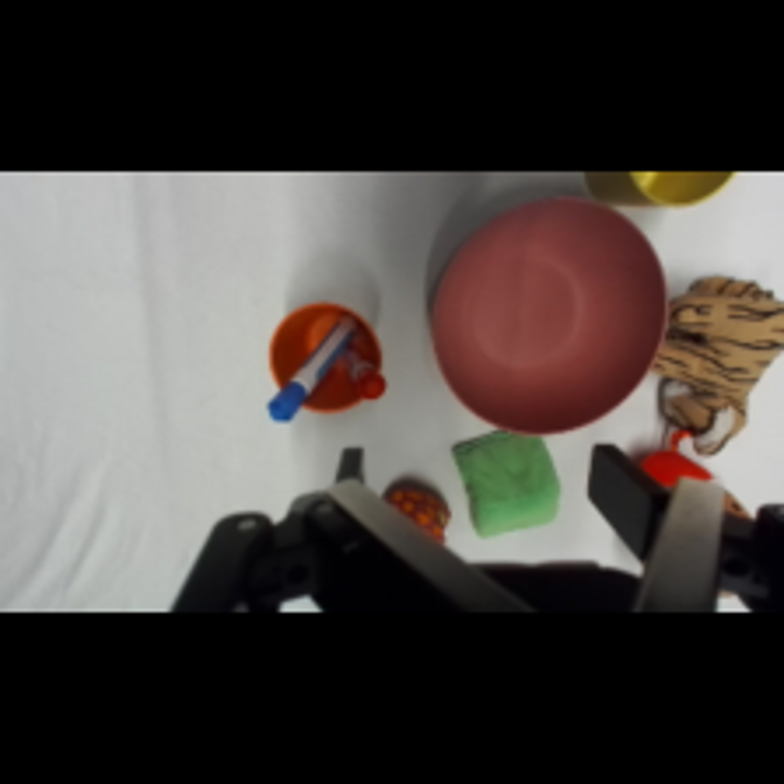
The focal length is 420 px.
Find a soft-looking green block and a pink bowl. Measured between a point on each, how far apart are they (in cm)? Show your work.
Soft-looking green block: at (509, 481), depth ≈ 38.0 cm
Pink bowl: at (554, 313), depth ≈ 37.0 cm
Offset across the image ≈ 15.4 cm
Depth offset = 38.0 − 37.0 = 1.0 cm
Straight-line distance = √(offset across the image² + depth offset²) = √(15.4² + 1.0²) = 15.4 cm
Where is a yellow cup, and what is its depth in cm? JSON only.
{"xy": [617, 190], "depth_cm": 29.8}
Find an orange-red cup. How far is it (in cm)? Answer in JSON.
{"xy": [299, 323], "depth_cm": 32.4}
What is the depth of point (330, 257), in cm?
35.7
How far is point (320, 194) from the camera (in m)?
0.344
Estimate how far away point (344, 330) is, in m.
0.339
